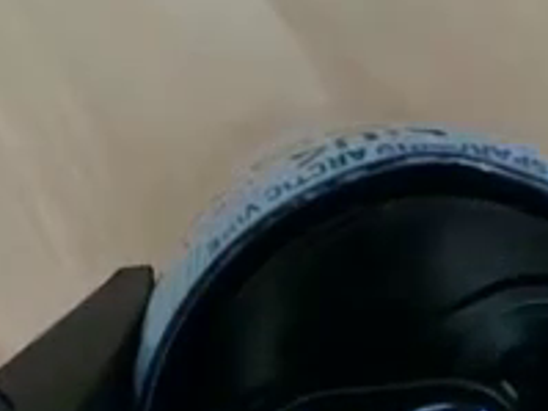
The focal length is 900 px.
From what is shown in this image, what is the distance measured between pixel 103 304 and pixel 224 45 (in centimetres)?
13.9

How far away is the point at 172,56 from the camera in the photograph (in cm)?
22.6

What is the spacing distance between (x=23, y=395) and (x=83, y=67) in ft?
0.53

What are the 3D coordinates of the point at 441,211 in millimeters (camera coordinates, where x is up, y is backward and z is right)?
(0, -83, 16)

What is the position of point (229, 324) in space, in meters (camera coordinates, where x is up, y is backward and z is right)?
(-0.011, -0.084, -0.004)

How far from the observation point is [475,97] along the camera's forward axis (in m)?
0.23

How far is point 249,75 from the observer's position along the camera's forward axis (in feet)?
0.75

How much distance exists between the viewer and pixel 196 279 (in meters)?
0.09

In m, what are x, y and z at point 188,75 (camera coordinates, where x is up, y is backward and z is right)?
(0.033, -0.227, -0.021)

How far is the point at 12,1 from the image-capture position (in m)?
0.22

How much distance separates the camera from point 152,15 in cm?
22.4

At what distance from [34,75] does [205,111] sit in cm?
4.3

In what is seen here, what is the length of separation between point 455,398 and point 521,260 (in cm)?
1.4

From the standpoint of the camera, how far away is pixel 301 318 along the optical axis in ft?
0.27

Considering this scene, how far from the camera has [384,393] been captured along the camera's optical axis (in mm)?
82

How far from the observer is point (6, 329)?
0.28 metres
